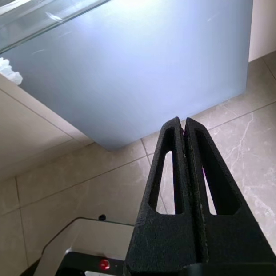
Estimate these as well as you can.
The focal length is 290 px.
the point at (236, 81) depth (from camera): 1032 mm
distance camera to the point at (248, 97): 1150 mm
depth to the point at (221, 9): 702 mm
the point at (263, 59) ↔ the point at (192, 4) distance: 654 mm
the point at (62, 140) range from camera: 1210 mm
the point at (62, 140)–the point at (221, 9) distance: 794 mm
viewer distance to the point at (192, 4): 662 mm
